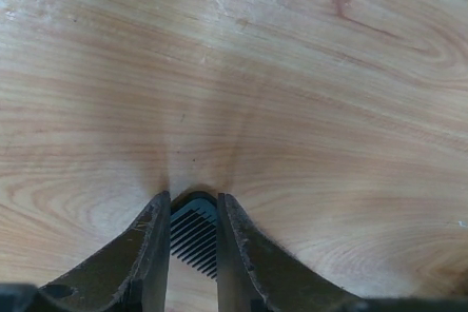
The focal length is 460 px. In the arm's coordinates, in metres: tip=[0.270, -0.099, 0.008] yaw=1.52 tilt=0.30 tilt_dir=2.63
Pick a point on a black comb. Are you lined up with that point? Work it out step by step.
Black comb: at (193, 211)
Where the gripper would land: (192, 201)
Error right in the picture ~ 0.000 m
Error up in the picture ~ -0.004 m
Picture right, in the arm's axes = (cos(yaw), sin(yaw)) = (cos(1.52), sin(1.52)) = (0.051, 0.999)
Picture up, in the arm's axes = (-sin(yaw), cos(yaw)) = (-0.999, 0.051)
Move = error right * picture right + error up * picture up = 0.000 * (0.051, 0.999) + (-0.004) * (-0.999, 0.051) = (0.004, 0.000) m
New position = tip + move = (0.270, -0.099) + (0.004, 0.000) = (0.274, -0.099) m
Distance to move = sqrt(0.004**2 + 0.000**2) = 0.004 m
Lined up (within 0.02 m)? 0.004 < 0.02, so yes
